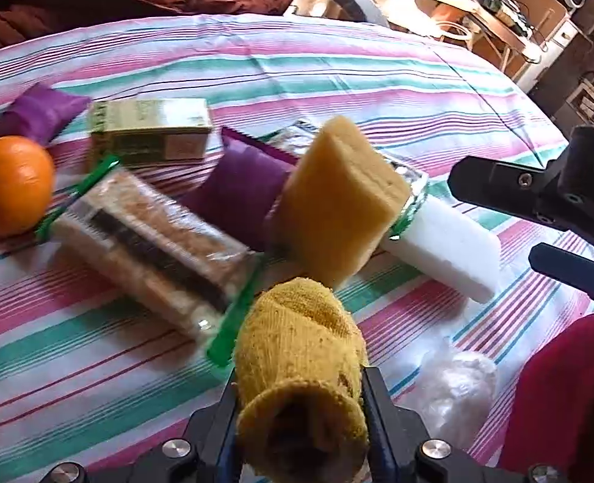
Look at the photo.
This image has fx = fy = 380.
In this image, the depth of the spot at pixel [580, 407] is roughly 157mm.
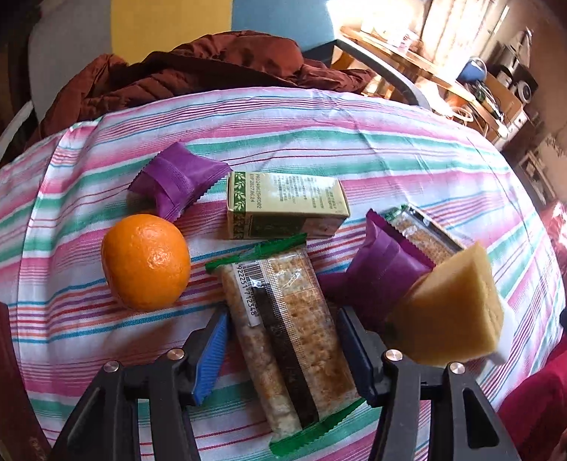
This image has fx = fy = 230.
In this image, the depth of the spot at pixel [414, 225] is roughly 152mm.
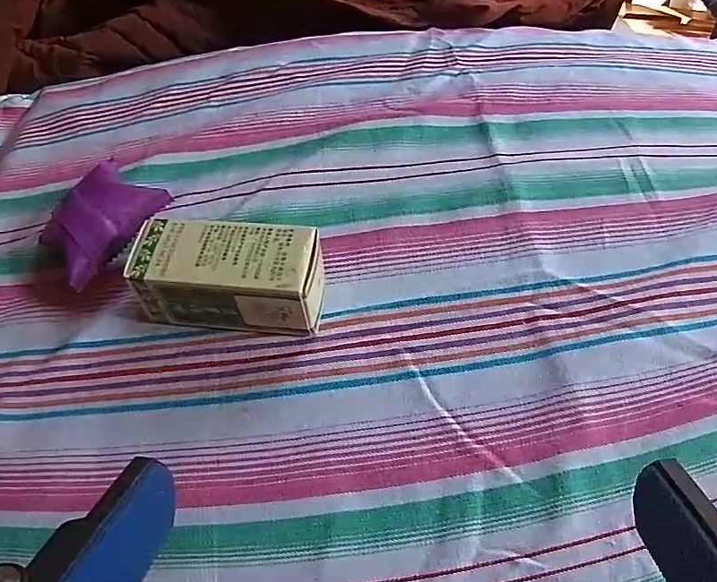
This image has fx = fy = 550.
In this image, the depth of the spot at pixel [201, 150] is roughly 275mm.
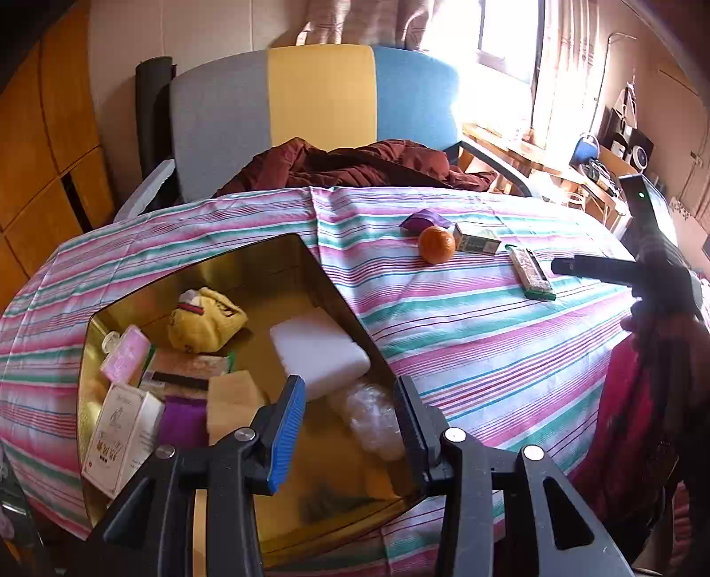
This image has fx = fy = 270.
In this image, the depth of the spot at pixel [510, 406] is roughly 216mm.
